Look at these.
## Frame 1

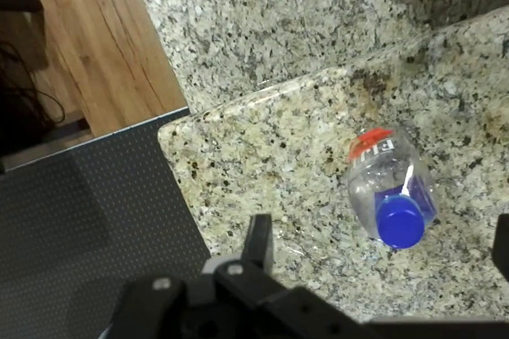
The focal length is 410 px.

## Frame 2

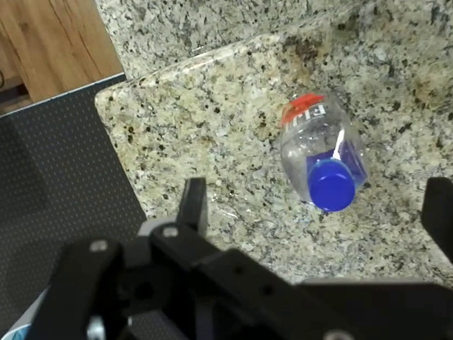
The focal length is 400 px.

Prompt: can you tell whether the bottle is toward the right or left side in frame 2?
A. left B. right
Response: B

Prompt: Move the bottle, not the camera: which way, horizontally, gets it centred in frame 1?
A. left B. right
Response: A

